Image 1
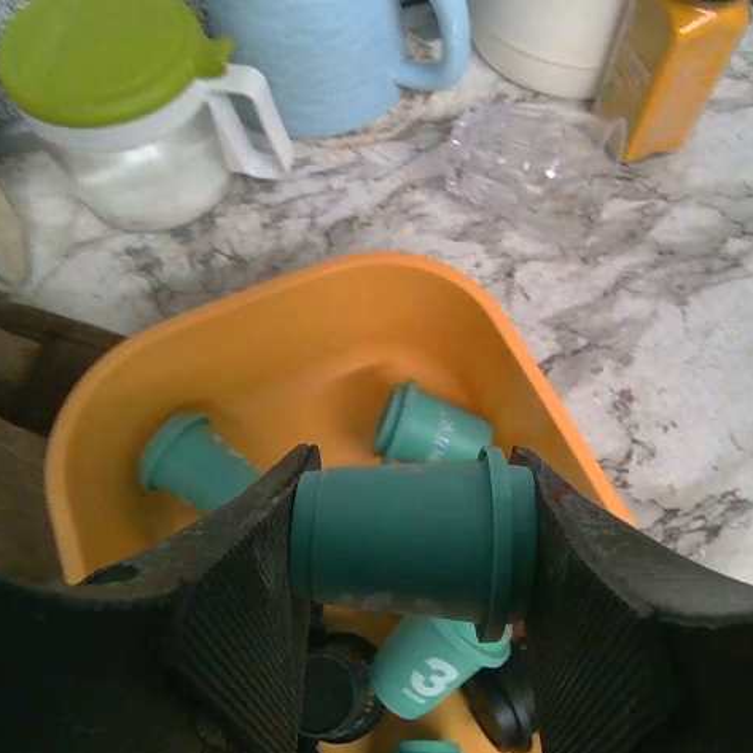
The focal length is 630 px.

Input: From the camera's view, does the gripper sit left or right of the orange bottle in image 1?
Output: left
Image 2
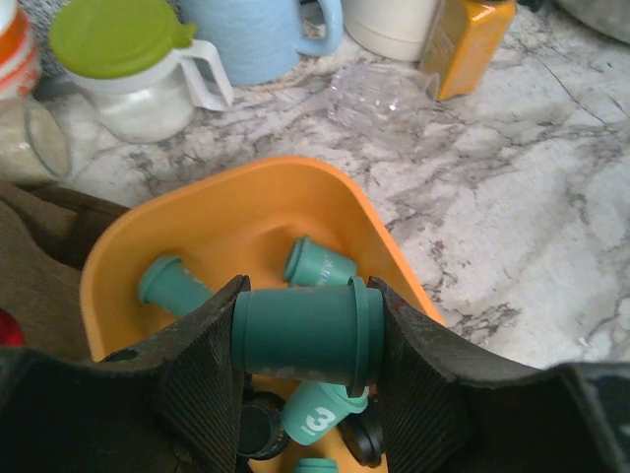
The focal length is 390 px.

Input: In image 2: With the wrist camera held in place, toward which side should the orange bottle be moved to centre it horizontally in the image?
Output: left
